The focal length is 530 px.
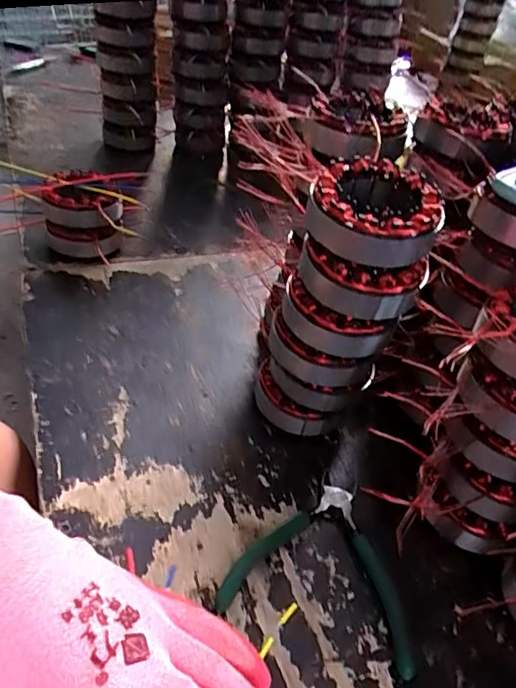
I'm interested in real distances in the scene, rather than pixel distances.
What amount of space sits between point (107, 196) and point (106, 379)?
0.241 meters

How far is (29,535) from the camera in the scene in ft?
0.782

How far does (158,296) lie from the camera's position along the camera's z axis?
602 mm

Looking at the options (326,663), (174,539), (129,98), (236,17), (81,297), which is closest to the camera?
(326,663)

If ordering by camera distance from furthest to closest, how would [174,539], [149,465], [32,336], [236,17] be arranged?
[236,17]
[32,336]
[149,465]
[174,539]

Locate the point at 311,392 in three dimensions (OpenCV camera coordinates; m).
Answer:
(0.044, 0.040, 0.432)

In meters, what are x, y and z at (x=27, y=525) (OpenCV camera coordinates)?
(-0.107, 0.084, 0.243)

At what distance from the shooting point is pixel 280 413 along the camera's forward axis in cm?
46.6

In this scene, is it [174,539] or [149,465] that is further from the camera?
[149,465]

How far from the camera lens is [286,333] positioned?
40.8 cm

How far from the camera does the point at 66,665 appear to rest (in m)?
0.206

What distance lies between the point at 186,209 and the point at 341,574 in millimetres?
642

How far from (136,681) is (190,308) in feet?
1.399

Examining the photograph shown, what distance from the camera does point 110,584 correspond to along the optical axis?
0.804ft

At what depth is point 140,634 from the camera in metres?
0.232

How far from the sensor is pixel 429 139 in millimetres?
495

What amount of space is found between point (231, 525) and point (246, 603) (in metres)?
0.059

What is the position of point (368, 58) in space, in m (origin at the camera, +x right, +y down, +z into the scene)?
(0.178, -0.461, 0.850)

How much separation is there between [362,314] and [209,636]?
0.212 m

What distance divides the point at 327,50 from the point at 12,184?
0.525 meters

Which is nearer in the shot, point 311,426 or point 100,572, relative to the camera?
point 100,572

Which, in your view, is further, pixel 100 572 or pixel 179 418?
pixel 179 418

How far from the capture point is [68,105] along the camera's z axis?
103.0 centimetres
